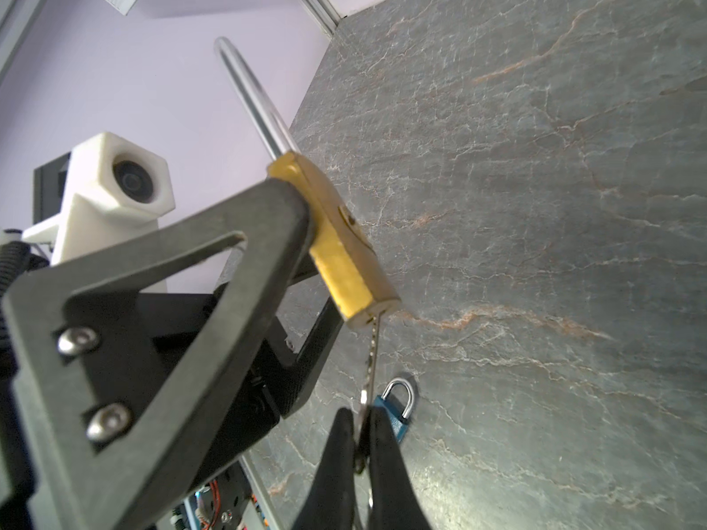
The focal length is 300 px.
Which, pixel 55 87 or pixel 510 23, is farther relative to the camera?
pixel 55 87

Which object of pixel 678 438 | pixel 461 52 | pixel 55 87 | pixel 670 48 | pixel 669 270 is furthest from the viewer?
pixel 55 87

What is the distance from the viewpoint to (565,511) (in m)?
0.188

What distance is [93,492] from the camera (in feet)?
0.212

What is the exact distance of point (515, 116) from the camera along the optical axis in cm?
29.1

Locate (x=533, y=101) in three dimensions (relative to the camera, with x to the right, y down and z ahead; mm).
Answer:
(176, -150, 283)

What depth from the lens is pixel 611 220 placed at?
0.704 ft

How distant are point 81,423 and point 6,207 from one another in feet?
1.992

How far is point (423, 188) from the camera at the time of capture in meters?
0.338

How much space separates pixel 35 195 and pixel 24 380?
0.105 m

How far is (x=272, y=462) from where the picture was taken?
0.364m

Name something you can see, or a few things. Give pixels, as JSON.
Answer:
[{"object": "key", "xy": [373, 353]}]

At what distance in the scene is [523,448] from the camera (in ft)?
0.691

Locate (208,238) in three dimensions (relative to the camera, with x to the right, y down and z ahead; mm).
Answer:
(-36, -6, 76)

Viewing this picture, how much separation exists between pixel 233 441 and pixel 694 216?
0.288 m

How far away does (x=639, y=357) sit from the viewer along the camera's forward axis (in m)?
0.185

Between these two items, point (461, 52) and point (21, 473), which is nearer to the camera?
point (21, 473)

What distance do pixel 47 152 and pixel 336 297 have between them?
63.3cm
